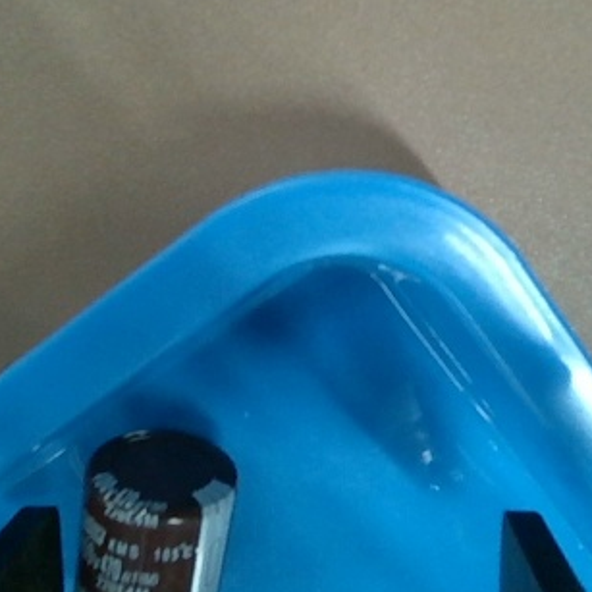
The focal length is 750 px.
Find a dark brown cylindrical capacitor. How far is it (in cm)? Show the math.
Position in the image: (161, 486)
Edges: (79, 560), (219, 575)
Apparent size = √((219 − 79)² + (575 − 560)²) = 141 px
Physical size ≈ 2.7 cm
Depth = focal length × physical size / apparent size = 750 × 2.7 / 141 = 14.4 cm
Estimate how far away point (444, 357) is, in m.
0.157
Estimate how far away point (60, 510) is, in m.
0.164
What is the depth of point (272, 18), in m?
0.138
